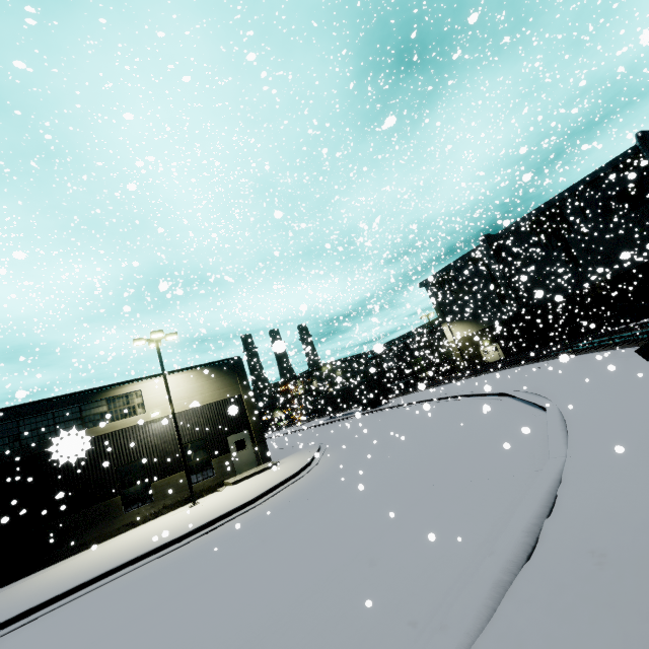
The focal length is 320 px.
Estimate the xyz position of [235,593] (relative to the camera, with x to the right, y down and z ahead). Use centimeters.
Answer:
(-182, 553, 667)

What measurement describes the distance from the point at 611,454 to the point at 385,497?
5378 mm

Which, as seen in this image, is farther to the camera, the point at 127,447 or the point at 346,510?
the point at 127,447

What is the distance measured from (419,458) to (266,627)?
8001mm

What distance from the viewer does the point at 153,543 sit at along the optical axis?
39.4ft

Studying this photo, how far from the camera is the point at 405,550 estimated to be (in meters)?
6.10

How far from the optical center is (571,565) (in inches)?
155

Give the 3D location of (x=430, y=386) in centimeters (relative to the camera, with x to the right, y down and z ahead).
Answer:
(1346, 792, 4122)

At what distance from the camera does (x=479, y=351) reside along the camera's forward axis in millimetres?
48375

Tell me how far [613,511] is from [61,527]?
22.2m

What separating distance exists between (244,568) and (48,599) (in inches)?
275

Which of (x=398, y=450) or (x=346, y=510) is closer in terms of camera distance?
(x=346, y=510)

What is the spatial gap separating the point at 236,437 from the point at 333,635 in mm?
18844

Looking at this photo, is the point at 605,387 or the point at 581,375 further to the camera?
the point at 581,375

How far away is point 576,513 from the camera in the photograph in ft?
16.1

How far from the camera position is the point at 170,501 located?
61.9 feet

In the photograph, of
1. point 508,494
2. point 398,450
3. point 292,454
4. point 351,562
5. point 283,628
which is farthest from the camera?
point 292,454

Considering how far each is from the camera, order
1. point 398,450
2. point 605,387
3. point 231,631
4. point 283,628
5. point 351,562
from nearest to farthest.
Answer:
point 283,628 → point 231,631 → point 351,562 → point 605,387 → point 398,450

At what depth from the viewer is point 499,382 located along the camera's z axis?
22.3 metres

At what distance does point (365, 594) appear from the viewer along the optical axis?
17.0 feet

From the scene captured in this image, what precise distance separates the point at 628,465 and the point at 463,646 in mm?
4745

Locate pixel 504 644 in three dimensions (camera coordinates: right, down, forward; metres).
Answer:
(1.77, 3.15, 3.19)

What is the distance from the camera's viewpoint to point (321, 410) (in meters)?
49.3
